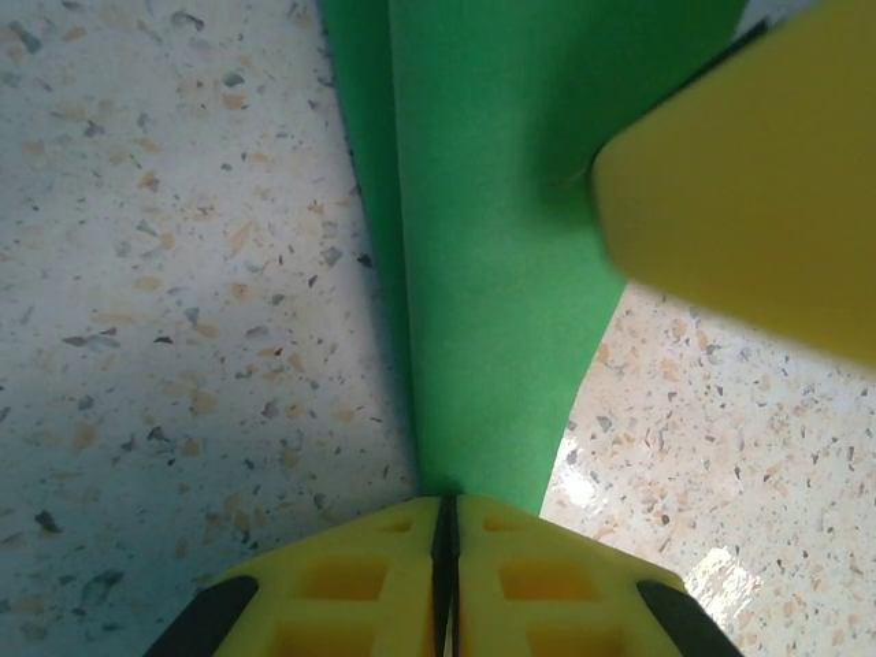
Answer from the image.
**sideways move needed to align with the sheet at 505,273? (in m)**
Right 0.010 meters.

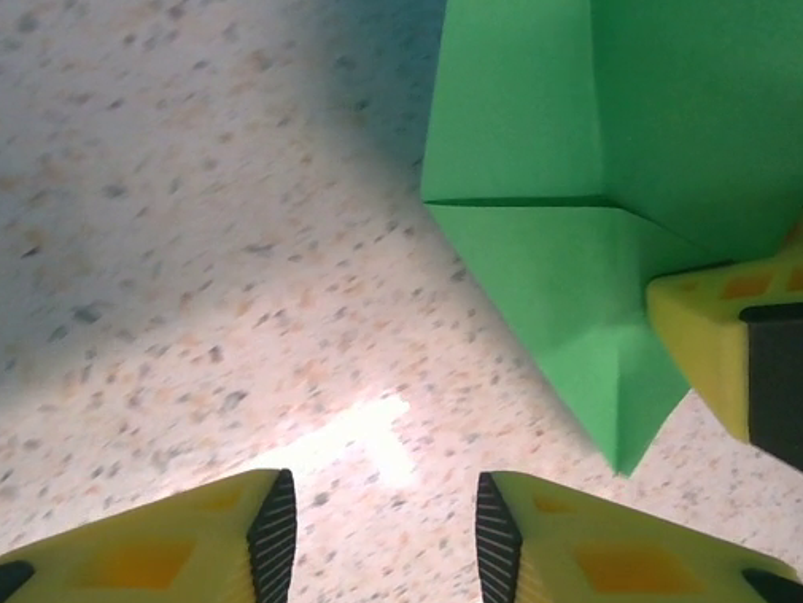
**sideways move needed to align with the paper at 600,131?
A: left 0.050 meters
B: right 0.050 meters**
B: right 0.050 meters

